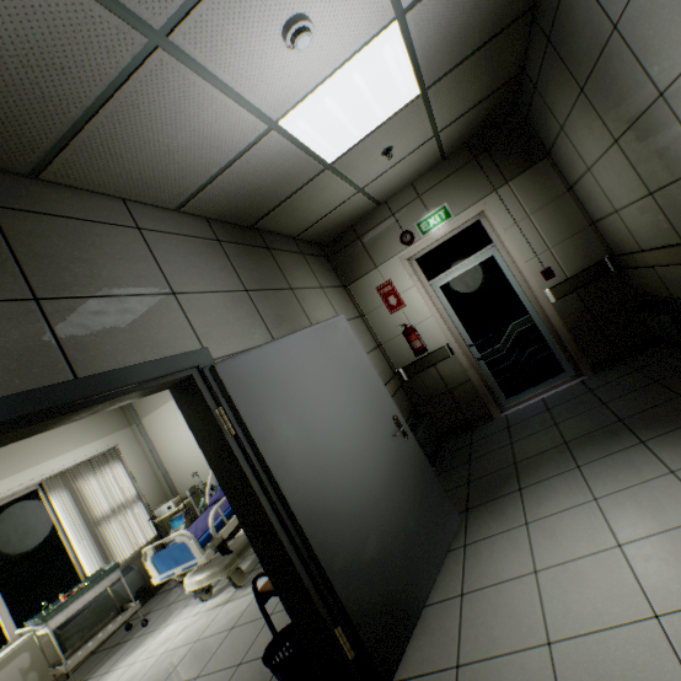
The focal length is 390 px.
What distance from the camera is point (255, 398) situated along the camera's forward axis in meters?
2.43

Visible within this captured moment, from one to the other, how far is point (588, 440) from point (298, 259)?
3.44 meters

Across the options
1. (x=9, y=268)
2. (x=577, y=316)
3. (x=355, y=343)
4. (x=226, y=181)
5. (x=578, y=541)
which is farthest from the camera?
(x=577, y=316)

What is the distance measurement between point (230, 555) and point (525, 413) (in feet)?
12.9

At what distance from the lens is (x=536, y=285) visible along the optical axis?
15.9ft

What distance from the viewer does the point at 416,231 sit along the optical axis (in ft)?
17.3

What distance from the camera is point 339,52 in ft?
7.39

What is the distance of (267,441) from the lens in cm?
236

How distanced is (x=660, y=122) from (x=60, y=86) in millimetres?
3238

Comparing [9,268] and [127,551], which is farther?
[127,551]

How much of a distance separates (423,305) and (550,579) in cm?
359

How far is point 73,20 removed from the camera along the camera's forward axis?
1.44 metres

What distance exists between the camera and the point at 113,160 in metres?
2.18

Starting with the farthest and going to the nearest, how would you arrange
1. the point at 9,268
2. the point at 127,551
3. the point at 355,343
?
the point at 127,551 > the point at 355,343 > the point at 9,268

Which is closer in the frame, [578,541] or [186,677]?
[578,541]

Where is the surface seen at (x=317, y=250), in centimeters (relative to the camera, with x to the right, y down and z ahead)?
(-31, -126, 538)

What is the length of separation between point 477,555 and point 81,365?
2.80m

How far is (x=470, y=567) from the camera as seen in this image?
282 centimetres

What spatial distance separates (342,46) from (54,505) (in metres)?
6.87

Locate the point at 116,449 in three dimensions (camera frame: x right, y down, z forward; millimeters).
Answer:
(-3834, 1840, 7006)

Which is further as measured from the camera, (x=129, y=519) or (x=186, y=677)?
(x=129, y=519)

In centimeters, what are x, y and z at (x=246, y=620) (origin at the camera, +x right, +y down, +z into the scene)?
(-90, 268, 398)

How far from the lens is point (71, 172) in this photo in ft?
6.93
